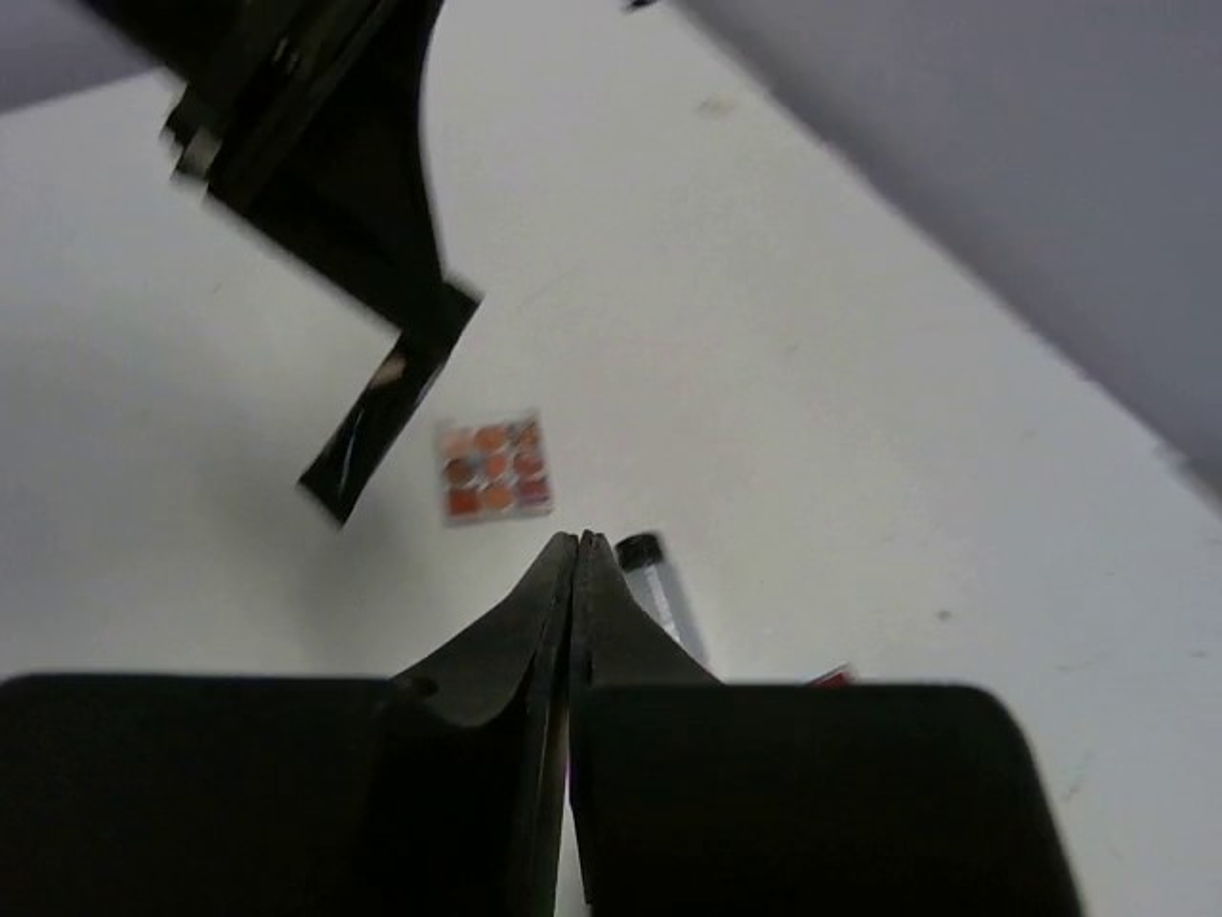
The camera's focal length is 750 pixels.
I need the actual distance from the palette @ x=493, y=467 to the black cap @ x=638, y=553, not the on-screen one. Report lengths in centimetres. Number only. 11.2
